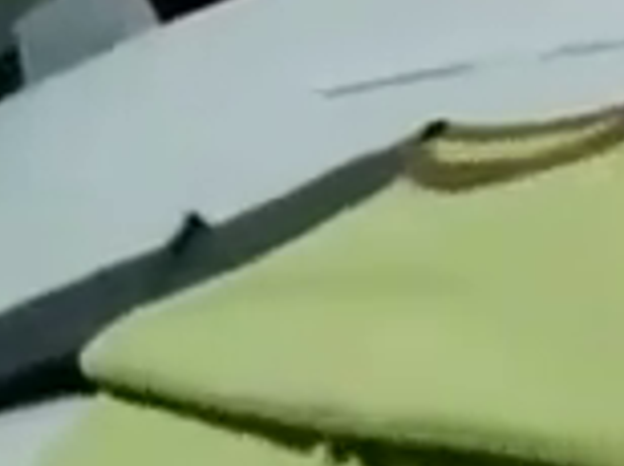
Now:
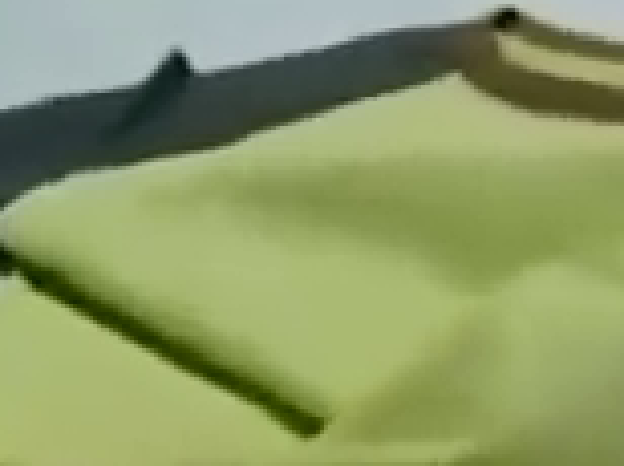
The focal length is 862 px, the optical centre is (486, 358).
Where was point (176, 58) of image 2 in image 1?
[191, 219]
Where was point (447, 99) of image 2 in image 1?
[397, 197]
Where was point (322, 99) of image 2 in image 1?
[306, 220]
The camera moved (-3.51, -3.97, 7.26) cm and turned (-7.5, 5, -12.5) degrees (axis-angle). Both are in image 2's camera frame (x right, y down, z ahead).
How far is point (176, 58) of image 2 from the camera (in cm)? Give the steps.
Match in image 1: (191, 219)
Lens distortion: too large to triangulate
Estimated depth ≈ 32.7 cm
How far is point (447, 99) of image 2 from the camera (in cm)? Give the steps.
Match in image 1: (397, 197)
Lens distortion: too large to triangulate
Estimated depth ≈ 27.4 cm
